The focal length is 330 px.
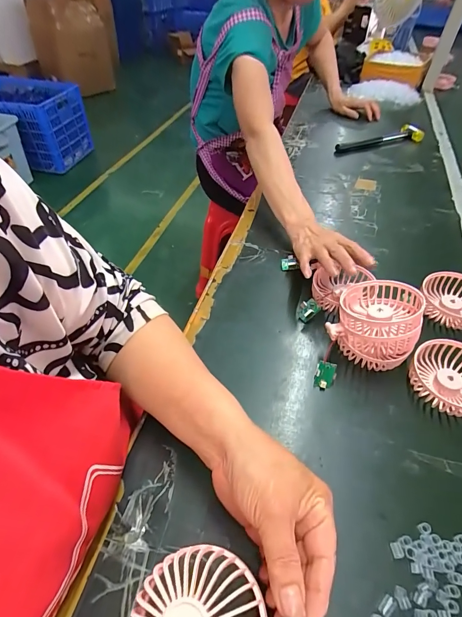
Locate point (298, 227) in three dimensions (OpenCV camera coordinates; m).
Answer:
(0.110, -0.132, 0.534)

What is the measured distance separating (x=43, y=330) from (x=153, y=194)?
6.031ft

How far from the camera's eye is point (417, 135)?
81.3 cm

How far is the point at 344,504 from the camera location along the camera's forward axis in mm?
312

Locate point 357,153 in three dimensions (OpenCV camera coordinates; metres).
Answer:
(0.308, -0.374, 0.797)

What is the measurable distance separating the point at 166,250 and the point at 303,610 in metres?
1.60

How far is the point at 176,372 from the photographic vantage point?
0.31 meters

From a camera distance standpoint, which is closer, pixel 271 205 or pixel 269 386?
pixel 269 386

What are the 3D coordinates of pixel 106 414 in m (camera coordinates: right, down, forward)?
(-0.110, 0.094, 0.289)

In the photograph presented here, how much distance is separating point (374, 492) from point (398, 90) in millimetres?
1256

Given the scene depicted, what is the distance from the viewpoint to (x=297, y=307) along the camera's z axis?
1.510 feet

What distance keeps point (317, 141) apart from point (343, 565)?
0.90 m

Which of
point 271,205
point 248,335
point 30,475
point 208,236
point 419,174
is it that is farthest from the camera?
point 208,236

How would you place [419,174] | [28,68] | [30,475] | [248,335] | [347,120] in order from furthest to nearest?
[28,68] → [347,120] → [419,174] → [248,335] → [30,475]

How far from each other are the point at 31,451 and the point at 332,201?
2.094ft

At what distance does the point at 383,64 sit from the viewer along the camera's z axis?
3.524ft

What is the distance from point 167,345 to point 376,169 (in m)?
0.67

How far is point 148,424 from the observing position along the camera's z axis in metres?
0.36

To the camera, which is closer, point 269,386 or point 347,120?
point 269,386

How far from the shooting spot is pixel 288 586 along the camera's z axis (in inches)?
8.19

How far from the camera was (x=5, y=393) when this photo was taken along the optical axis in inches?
7.99

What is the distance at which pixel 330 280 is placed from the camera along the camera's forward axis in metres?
0.48

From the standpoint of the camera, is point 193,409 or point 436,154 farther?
point 436,154
